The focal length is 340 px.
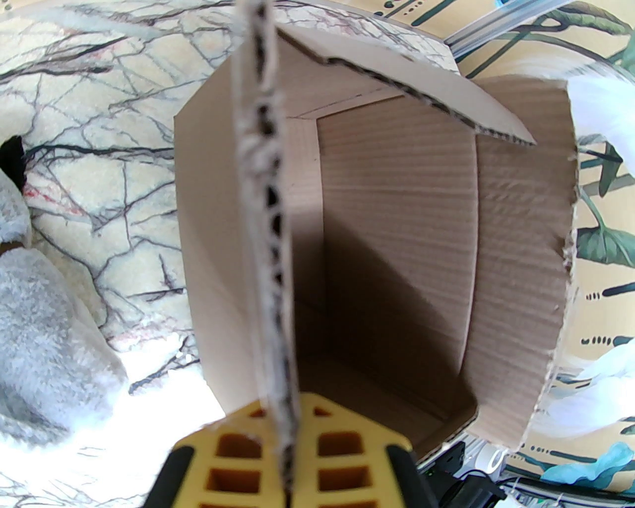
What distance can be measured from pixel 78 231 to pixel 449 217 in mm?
285

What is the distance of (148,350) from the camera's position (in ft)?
0.858

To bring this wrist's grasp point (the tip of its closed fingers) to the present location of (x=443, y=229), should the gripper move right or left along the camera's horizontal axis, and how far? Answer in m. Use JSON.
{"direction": "right", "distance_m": 0.097}

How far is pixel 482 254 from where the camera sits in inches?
6.30

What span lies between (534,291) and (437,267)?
0.067 meters

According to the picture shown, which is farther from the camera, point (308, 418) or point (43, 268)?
point (43, 268)

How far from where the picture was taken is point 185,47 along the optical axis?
29.6 centimetres

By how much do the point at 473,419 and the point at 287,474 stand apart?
6.81 inches

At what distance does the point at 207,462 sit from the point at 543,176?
174 millimetres

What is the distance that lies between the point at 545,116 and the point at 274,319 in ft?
0.528

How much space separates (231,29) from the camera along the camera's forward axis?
12.57 inches

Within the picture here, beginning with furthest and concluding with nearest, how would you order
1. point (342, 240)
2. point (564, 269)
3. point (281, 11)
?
point (281, 11) > point (342, 240) > point (564, 269)

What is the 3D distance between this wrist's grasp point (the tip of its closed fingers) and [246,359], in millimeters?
47

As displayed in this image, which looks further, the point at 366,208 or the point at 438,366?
the point at 366,208

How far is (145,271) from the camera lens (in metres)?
0.268

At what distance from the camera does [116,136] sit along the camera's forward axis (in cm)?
26.4

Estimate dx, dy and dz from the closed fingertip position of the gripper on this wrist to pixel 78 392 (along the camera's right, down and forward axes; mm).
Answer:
(-108, 35, 44)

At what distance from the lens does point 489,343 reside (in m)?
0.159

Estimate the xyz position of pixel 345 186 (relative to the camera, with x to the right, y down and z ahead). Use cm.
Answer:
(4.3, -4.3, 24.7)

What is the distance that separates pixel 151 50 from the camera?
280mm

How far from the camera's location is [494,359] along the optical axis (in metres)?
0.156

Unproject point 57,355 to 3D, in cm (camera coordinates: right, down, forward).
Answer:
(-12.5, 6.1, 13.6)

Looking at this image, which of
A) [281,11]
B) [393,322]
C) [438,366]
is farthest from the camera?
[281,11]

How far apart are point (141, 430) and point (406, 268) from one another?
270 mm

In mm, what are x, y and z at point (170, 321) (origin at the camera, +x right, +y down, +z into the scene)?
(-103, 68, 273)

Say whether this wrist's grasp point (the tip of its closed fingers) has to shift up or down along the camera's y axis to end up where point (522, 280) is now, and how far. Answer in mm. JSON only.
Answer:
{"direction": "up", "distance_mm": 27}

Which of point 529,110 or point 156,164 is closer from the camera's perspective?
point 529,110
